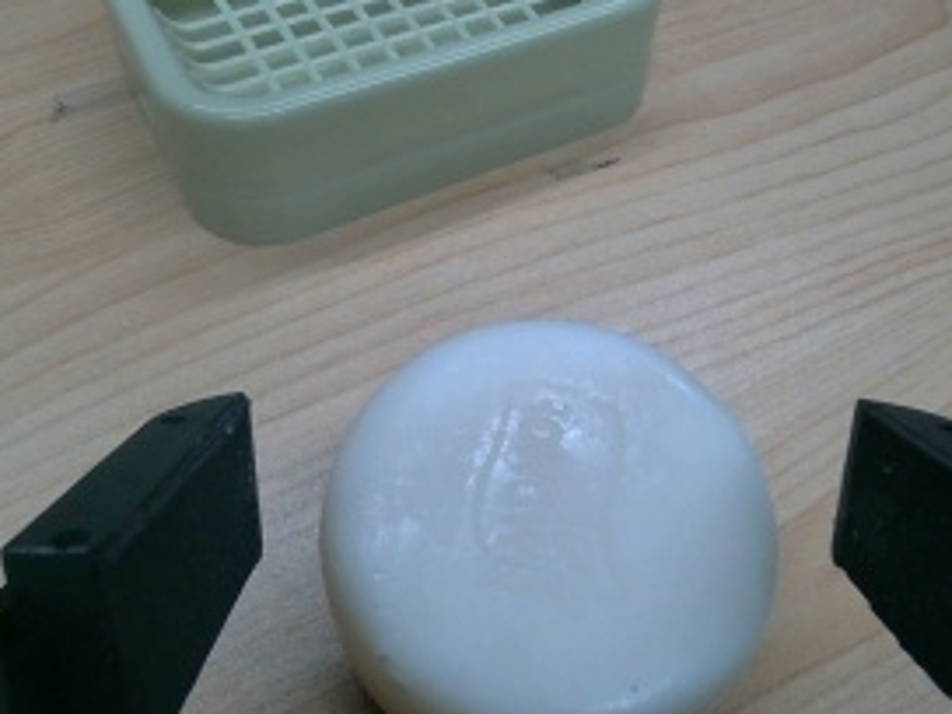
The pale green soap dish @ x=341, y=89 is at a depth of six inches.
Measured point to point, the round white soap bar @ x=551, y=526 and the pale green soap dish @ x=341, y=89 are four inches apart.
